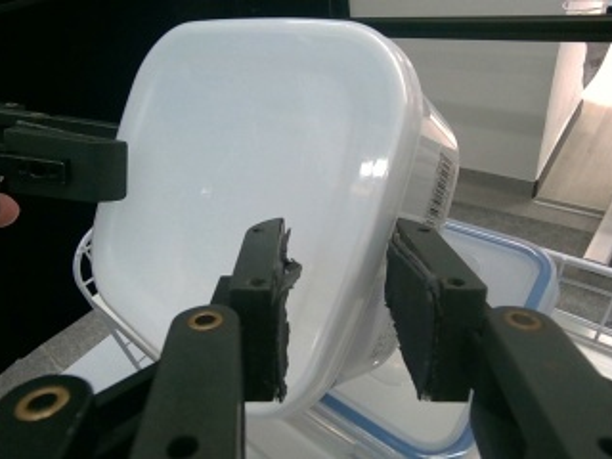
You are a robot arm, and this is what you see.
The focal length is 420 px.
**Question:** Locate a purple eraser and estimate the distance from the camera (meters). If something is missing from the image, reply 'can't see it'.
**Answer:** can't see it

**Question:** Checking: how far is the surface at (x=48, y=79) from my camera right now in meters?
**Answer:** 0.95 m

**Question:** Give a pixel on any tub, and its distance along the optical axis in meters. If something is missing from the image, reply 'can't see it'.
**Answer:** (x=261, y=163), 0.14 m

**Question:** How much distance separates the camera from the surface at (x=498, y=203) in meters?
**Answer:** 1.61 m

